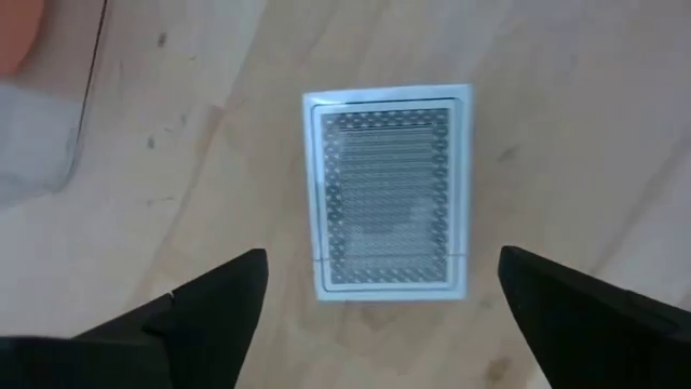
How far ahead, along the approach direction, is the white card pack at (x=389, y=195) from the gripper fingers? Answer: roughly 44 mm
